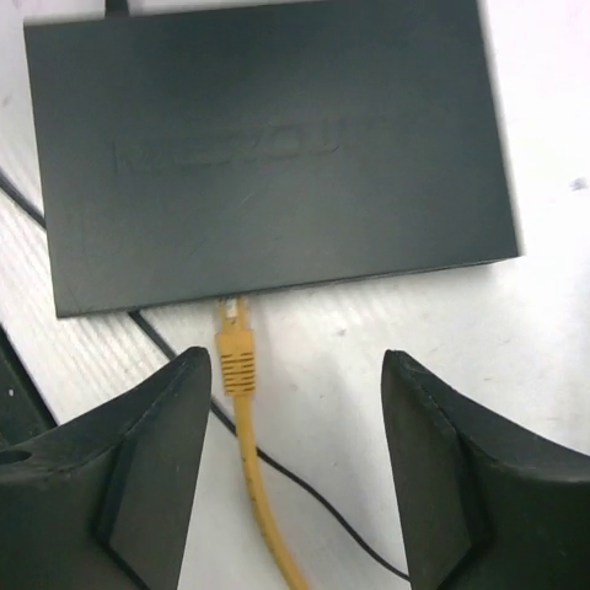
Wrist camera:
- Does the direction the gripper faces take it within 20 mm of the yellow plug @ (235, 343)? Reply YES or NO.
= NO
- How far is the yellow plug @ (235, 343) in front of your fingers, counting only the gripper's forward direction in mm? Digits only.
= 22
